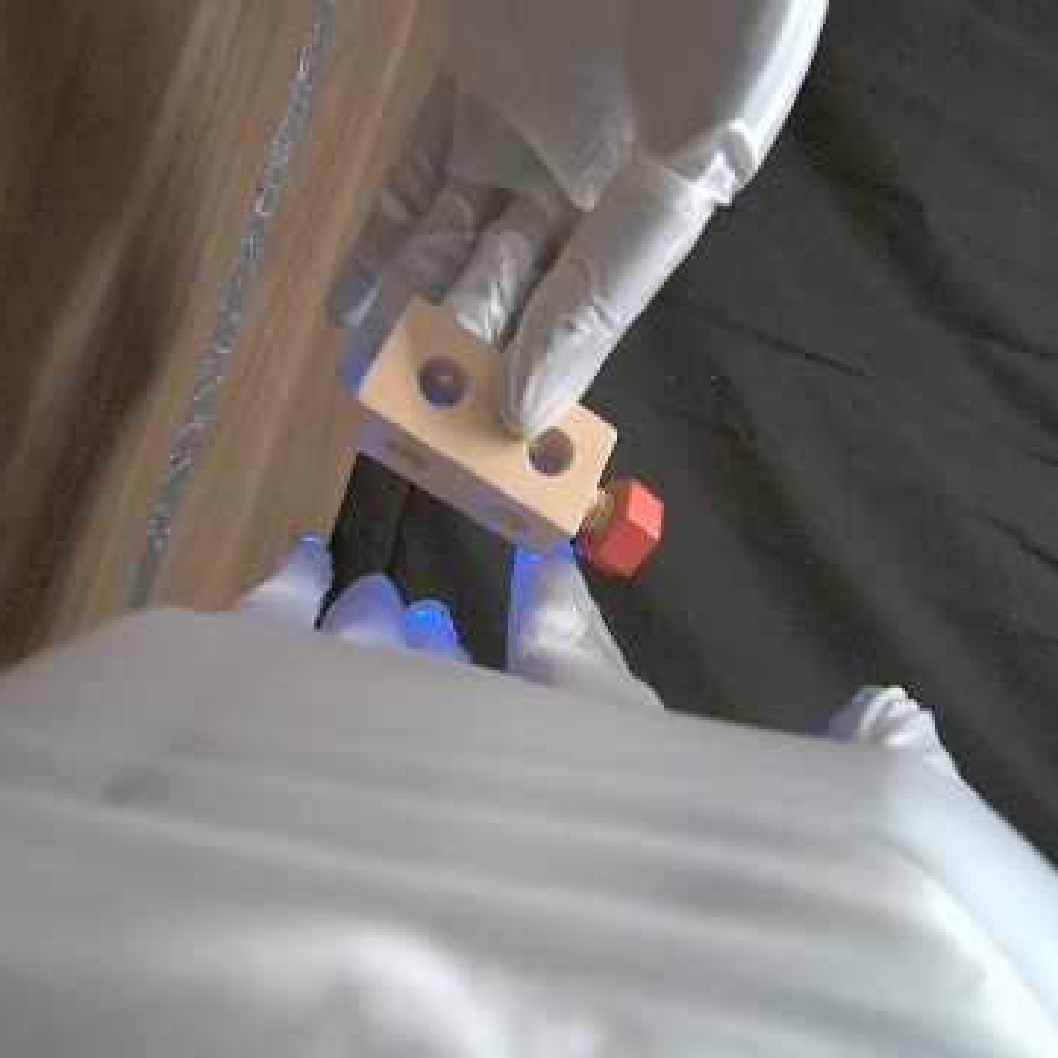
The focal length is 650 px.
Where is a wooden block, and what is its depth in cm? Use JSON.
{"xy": [518, 483], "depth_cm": 15.0}
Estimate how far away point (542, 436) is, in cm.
15.3
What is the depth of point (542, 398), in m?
0.146
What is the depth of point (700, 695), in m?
0.581
